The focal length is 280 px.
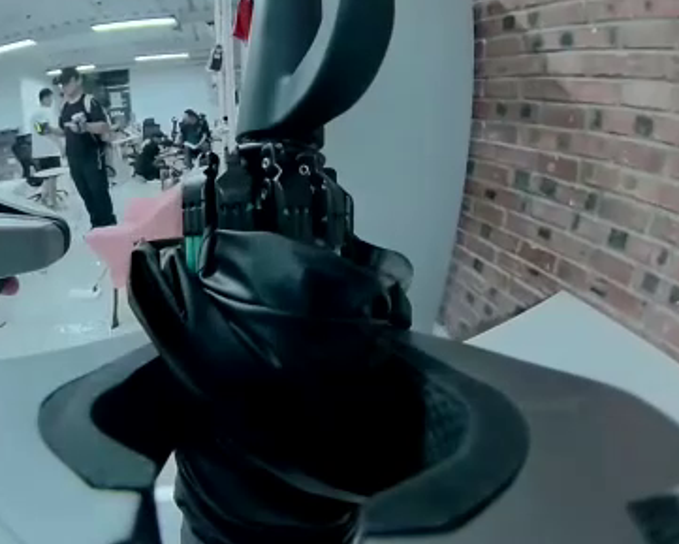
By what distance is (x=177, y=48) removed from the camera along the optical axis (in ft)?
8.624

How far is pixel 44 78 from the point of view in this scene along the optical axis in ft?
6.794

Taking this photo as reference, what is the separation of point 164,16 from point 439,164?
13.723 ft

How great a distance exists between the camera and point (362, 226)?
701mm

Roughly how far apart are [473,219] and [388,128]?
0.462m

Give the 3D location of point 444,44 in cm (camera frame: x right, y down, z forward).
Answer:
(29.2, -52.9, 55.0)

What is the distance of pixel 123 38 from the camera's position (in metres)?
2.224

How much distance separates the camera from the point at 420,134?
2.112ft

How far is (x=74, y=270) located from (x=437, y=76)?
2.607 meters

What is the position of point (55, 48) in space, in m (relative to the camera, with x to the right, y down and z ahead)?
(-3.969, -2.927, 1.867)

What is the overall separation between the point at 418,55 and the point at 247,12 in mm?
434

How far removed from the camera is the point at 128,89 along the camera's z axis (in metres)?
2.703

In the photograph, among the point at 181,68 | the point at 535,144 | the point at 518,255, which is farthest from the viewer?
the point at 181,68

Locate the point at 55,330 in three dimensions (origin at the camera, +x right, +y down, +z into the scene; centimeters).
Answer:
(-161.7, 48.0, 122.1)

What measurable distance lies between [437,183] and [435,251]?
8.63 inches

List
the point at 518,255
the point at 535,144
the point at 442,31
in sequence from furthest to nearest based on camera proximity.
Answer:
1. the point at 518,255
2. the point at 535,144
3. the point at 442,31

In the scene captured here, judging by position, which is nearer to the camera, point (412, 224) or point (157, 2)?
point (412, 224)

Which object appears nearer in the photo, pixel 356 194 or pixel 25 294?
pixel 356 194

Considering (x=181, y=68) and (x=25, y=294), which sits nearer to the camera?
(x=25, y=294)

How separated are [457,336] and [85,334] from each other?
185.5 cm

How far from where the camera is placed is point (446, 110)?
0.647m

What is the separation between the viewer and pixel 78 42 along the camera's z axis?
6.457 feet

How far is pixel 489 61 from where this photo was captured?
0.635 meters
